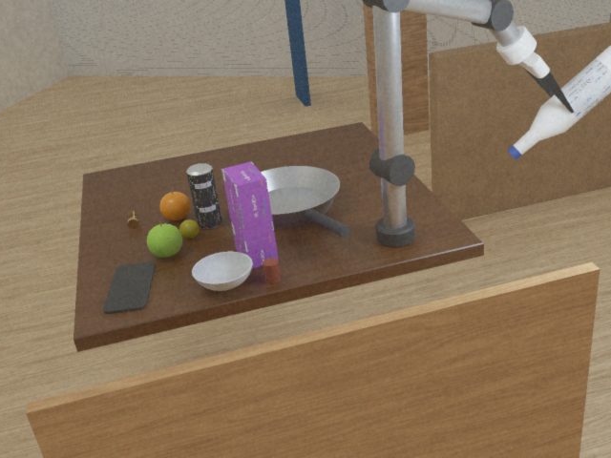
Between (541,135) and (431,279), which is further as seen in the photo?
(431,279)

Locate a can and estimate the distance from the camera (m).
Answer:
(204, 196), 1.474 m

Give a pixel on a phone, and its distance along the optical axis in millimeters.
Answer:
(130,288), 1325 millimeters

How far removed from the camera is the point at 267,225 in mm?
1328

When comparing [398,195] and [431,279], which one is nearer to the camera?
[398,195]

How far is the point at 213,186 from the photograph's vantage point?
1.480 m

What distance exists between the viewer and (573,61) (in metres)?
2.647

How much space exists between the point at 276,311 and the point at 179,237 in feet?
3.476

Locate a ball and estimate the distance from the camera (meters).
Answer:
(189,229), 1.463 meters

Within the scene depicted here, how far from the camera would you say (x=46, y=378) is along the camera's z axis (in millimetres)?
2251

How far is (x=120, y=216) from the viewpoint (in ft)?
5.315

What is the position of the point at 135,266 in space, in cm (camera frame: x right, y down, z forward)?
(-33.1, 7.3, 139.5)

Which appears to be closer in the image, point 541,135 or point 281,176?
point 541,135

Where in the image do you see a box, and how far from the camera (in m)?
(250, 212), 1.303 m

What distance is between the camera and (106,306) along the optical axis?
1.280 m

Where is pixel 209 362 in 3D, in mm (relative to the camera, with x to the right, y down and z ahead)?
(-122, 170, 910)

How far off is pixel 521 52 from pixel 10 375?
1.820m

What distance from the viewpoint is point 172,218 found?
155.0 cm

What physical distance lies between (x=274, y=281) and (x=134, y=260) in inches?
12.58

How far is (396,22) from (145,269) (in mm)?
657

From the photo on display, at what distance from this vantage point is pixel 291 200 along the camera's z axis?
1587 mm
